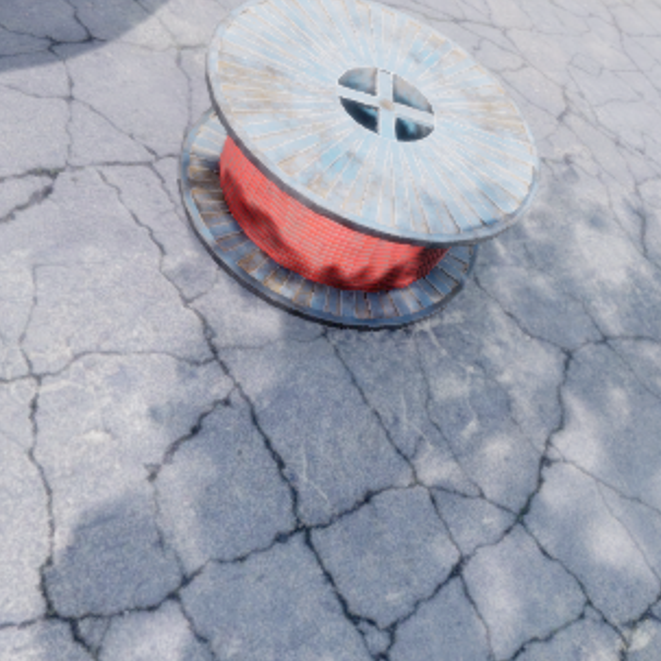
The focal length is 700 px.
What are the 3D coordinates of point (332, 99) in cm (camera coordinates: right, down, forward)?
(2, -132, 385)

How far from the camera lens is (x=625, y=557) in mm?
3959

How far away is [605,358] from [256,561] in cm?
273

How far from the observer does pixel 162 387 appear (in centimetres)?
364

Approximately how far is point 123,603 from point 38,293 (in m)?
1.52

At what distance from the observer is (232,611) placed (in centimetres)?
323

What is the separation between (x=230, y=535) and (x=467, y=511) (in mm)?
1245

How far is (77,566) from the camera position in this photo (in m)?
3.15

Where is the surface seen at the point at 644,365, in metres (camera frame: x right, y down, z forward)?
(2.26, 0.24, 4.82)

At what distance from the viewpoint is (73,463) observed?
3.34m

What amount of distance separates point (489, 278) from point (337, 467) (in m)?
1.84

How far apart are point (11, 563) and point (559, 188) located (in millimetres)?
4545

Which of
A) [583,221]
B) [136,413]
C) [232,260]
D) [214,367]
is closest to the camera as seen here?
[136,413]

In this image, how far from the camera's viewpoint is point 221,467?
11.6 ft

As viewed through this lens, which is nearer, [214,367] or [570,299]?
[214,367]

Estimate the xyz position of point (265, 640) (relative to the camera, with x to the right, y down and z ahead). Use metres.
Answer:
(-0.24, 1.27, 3.21)

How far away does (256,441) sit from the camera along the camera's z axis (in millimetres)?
3647

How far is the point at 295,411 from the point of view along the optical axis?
3.80m

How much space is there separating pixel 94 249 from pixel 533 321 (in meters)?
2.78

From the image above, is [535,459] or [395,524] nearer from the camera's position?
[395,524]

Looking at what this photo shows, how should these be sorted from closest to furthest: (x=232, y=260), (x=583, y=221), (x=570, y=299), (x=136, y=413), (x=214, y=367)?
(x=136, y=413), (x=214, y=367), (x=232, y=260), (x=570, y=299), (x=583, y=221)

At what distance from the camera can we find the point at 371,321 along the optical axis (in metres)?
4.18
